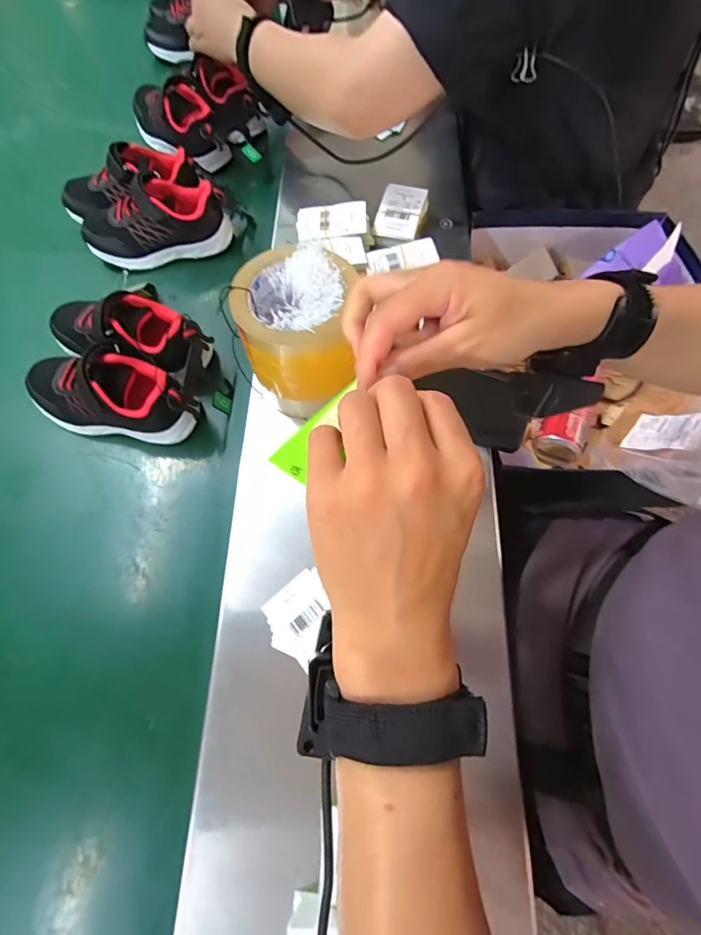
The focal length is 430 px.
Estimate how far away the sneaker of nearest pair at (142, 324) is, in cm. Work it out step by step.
Edges: (50, 317), (214, 349)
Real size across the line of sight ≈ 17.9 cm
Size in the image = √((214 − 50)² + (349 − 317)²) = 167 px
Depth = focal length × real size ÷ size in the image = 430 × 17.9 ÷ 167 = 46.1 cm
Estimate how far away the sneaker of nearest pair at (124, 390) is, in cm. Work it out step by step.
Edges: (25, 384), (202, 406)
Real size across the line of sight ≈ 18.1 cm
Size in the image = √((202 − 25)² + (406 − 384)²) = 178 px
Depth = focal length × real size ÷ size in the image = 430 × 18.1 ÷ 178 = 43.7 cm
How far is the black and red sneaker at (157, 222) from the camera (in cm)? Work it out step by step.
Edges: (81, 236), (224, 205)
Real size across the line of sight ≈ 17.9 cm
Size in the image = √((224 − 81)² + (236 − 205)²) = 146 px
Depth = focal length × real size ÷ size in the image = 430 × 17.9 ÷ 146 = 52.7 cm
